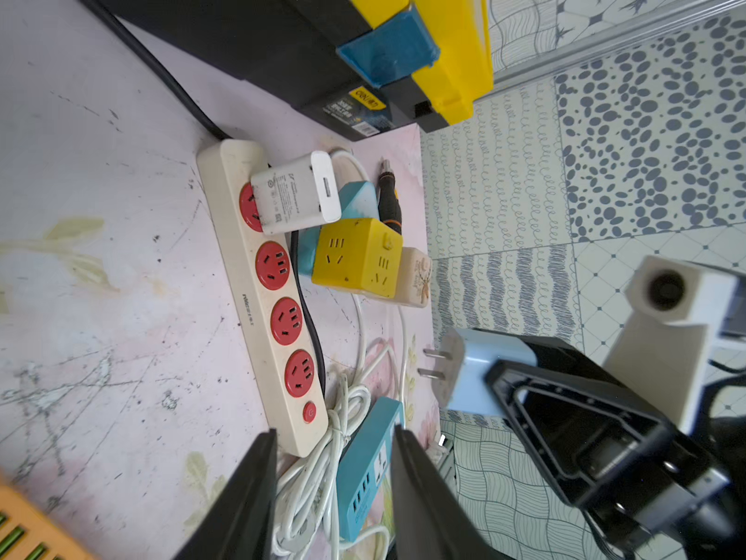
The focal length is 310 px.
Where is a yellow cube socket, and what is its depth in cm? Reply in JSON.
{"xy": [358, 248], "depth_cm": 26.5}
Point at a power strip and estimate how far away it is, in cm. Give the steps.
Position in the image: (255, 253)
Opposite edges: (226, 140), (305, 455)
Apparent span = √((305 - 226)² + (455 - 140)²) = 325 px
Physical span ≈ 24.5 cm
Distance = focal length × physical span / apparent span = 310 × 24.5 / 325 = 23.4 cm
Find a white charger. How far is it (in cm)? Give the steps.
Position in the image: (296, 191)
Opposite edges: (256, 203), (336, 183)
Apparent span = √((336 - 256)² + (203 - 183)²) = 82 px
Physical span ≈ 6.2 cm
Distance = focal length × physical span / apparent span = 310 × 6.2 / 82 = 23.4 cm
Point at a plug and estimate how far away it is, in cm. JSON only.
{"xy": [470, 351], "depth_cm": 16.7}
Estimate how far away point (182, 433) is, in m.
0.21
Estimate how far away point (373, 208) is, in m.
0.37
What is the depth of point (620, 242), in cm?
56.5
